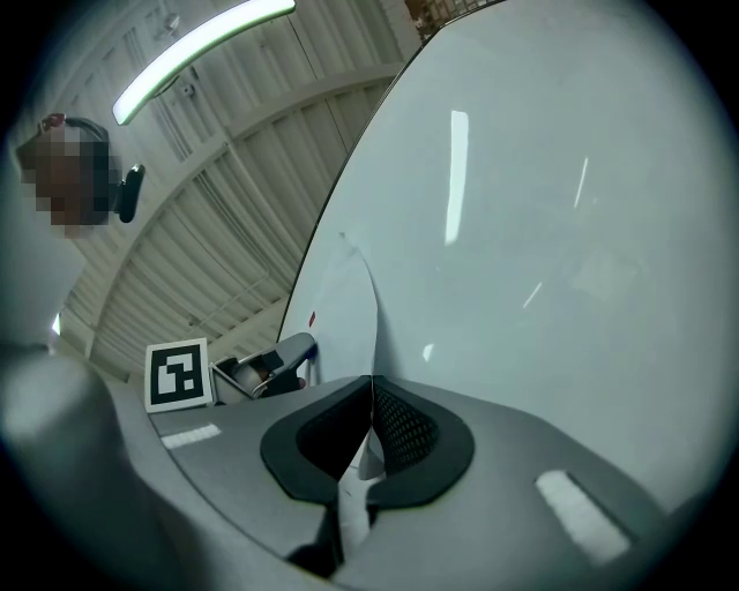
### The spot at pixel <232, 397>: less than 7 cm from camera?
No.

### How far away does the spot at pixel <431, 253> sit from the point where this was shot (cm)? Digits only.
10.9

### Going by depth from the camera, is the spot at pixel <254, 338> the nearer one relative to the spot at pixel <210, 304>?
No.

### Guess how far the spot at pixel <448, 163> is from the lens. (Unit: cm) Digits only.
10.4

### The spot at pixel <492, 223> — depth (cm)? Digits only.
7.9

